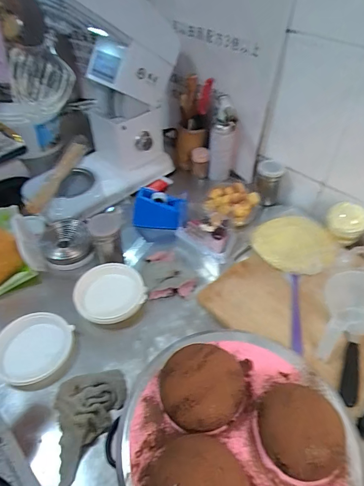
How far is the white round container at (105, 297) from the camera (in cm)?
70.5
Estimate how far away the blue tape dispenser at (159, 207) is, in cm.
83.8
